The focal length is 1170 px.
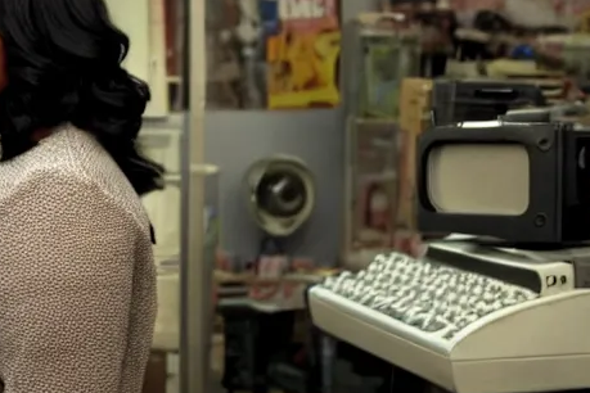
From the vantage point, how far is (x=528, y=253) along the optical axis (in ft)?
7.68

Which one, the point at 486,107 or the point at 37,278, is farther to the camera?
the point at 486,107

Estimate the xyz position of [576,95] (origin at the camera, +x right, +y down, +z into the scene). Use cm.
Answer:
(76, -27, 321)

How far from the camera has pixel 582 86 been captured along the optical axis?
10.5 feet

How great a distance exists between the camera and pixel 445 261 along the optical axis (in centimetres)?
259

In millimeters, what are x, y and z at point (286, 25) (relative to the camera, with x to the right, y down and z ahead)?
(-24, -463, 3165)

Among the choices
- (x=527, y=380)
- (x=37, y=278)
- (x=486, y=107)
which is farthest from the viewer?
(x=486, y=107)

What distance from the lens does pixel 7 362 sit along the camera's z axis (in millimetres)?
1218

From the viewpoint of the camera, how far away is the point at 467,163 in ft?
8.23

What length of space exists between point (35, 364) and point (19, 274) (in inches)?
3.7

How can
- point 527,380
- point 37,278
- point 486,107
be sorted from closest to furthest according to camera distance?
1. point 37,278
2. point 527,380
3. point 486,107

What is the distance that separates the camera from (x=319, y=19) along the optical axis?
10.4ft

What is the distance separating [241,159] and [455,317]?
3.86ft

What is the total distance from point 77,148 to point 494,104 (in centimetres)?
170

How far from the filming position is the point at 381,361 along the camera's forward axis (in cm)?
315

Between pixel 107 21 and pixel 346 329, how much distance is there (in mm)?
1300

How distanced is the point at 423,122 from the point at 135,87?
183cm

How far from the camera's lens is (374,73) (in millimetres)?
3184

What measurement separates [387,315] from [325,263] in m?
0.90

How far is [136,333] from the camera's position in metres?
1.35

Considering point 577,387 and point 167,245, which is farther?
point 167,245

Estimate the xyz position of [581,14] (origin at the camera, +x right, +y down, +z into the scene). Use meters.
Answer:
(0.78, -0.50, 3.23)

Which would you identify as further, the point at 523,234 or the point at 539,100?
the point at 539,100
